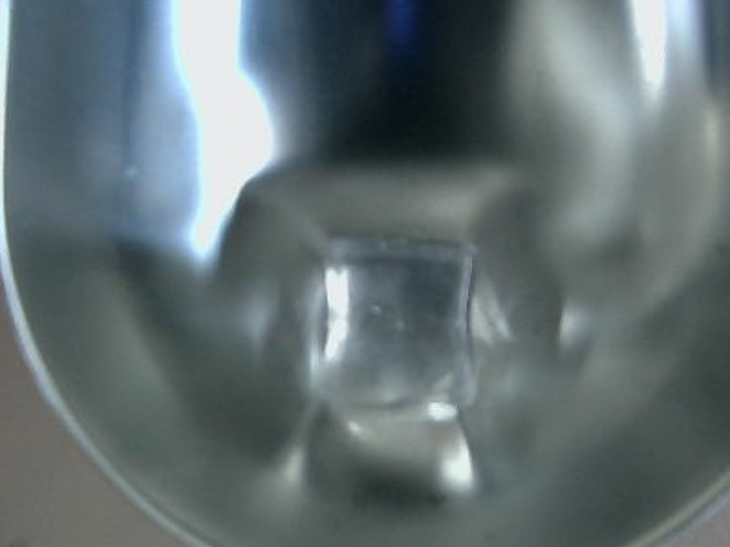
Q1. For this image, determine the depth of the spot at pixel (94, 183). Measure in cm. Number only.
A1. 17.6

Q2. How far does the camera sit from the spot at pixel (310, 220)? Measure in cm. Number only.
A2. 16.7

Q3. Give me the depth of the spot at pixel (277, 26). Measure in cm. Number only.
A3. 17.2

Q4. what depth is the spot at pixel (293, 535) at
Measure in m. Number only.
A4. 0.134

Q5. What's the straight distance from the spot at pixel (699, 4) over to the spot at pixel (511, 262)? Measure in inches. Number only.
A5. 2.7

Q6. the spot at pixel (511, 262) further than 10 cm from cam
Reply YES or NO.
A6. YES.

